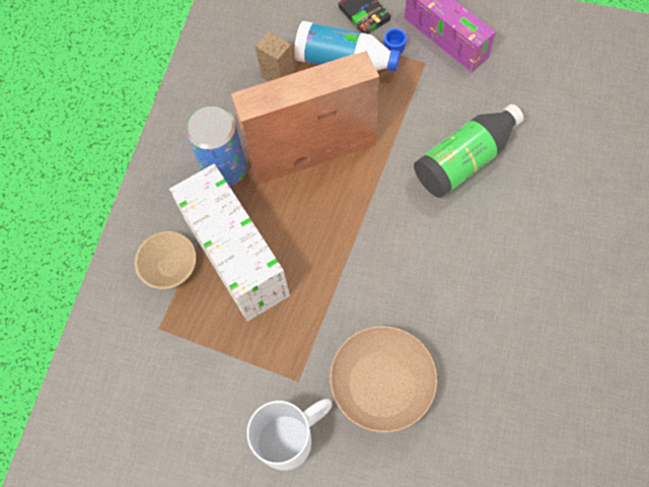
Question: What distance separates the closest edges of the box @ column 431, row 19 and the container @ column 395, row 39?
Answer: 3 cm.

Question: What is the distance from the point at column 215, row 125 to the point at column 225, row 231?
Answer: 15 cm.

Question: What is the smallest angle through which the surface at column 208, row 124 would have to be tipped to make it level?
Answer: 0°.

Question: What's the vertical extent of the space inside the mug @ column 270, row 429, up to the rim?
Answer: 9 cm.

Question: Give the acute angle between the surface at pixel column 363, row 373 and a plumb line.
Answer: 90°.

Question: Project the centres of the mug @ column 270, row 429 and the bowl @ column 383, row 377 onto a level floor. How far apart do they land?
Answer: 14 cm.

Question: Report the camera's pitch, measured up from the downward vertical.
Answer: 22°.

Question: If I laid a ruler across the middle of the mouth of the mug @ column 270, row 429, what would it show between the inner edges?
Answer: 7 cm.

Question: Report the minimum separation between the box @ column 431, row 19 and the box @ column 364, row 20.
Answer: 2 cm.

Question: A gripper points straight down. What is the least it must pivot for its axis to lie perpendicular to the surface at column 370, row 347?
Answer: 47°.

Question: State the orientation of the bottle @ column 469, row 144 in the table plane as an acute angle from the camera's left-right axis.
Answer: 39°.

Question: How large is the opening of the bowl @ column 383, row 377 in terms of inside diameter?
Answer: 13 cm.

